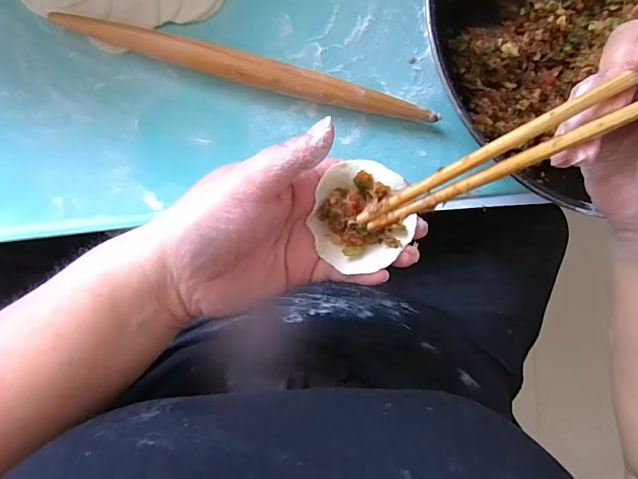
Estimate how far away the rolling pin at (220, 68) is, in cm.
35.3
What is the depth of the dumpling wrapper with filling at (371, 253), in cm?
22.8
